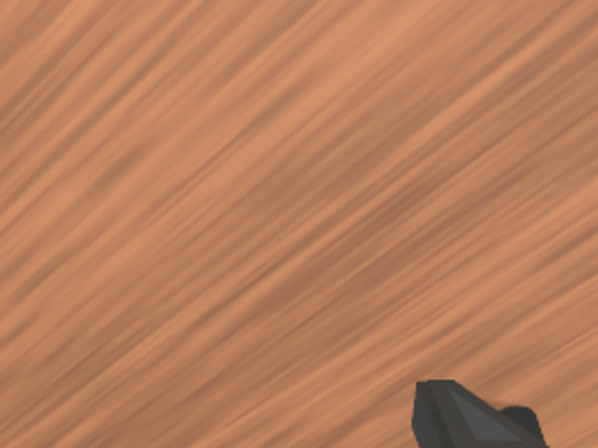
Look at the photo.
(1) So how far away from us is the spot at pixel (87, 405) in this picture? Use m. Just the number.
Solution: 0.410
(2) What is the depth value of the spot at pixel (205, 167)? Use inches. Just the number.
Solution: 13.5
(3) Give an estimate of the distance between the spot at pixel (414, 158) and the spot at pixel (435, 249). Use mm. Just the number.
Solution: 40
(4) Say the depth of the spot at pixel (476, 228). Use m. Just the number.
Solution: 0.365
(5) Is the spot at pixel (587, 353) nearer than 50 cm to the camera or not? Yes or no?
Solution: Yes.
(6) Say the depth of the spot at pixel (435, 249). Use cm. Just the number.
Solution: 37.0
